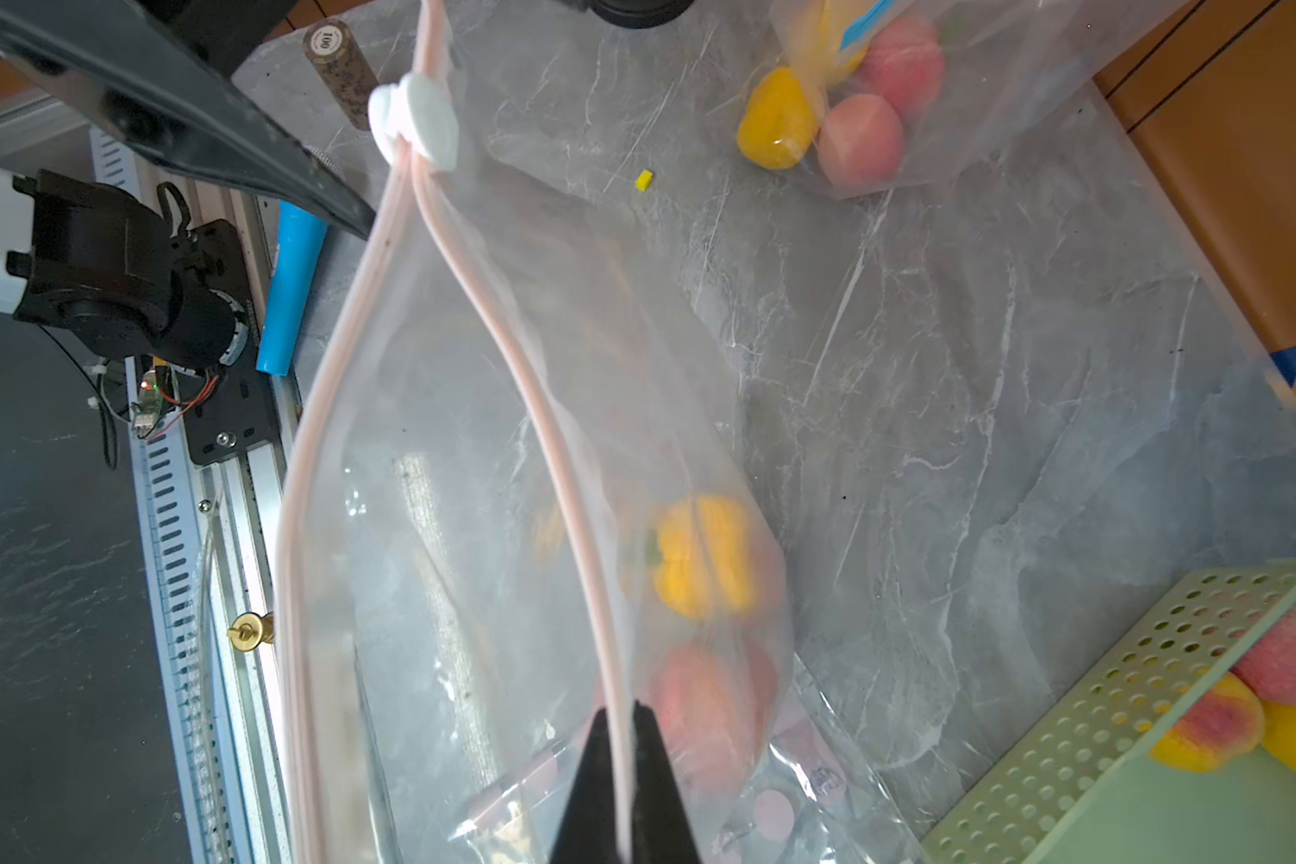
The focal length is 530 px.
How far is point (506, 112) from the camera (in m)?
0.475
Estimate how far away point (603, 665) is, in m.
0.082
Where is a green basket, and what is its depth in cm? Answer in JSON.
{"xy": [1138, 852], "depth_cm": 33.5}
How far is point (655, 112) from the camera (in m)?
0.464
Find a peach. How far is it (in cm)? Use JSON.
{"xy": [1222, 729], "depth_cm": 29.4}
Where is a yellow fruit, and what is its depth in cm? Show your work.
Location: (779, 126)
Opposite edges: (747, 104), (814, 137)
Size in pixels = sqrt((814 - 747)^2 + (137 - 104)^2) = 75 px
True size: about 5.6 cm
Distance = focal length * true size / size in pixels = 530 * 5.6 / 75 = 39.6 cm
